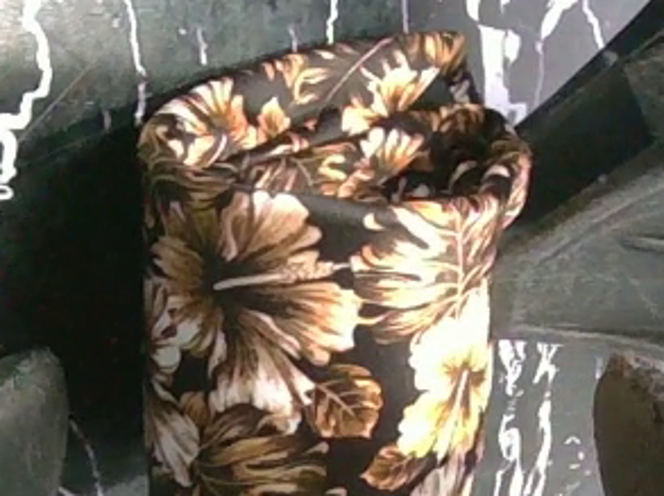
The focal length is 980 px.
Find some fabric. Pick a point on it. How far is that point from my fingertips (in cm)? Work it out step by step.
Where the fingertips would meet: at (324, 366), depth ≈ 14.9 cm
Fabric: at (381, 234), depth ≈ 11.3 cm
Forward = object depth - fingertip depth = 11.3 - 14.9 = -3.6 cm
Right of the fingertips ≈ 0.7 cm
Down from the fingertips ≈ -1.9 cm
Distance = √(forward² + right² + down²) = √((-3.6)² + 0.7² + (-1.9)²) = 4.1 cm
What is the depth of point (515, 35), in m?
0.236
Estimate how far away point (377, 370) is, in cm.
11.9
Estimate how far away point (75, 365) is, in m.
0.155
